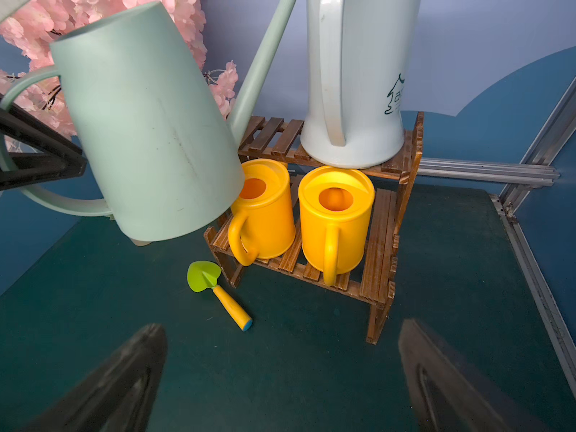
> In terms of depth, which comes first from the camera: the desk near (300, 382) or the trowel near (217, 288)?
The desk, it seems.
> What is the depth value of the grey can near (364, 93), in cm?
26.6 cm, roughly.
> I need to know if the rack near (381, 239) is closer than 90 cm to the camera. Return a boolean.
True
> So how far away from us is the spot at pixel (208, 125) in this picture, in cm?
It's about 21.3 cm away.
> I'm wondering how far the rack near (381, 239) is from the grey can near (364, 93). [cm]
Looks like 21.8 cm.
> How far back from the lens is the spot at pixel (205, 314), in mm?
It's about 499 mm away.
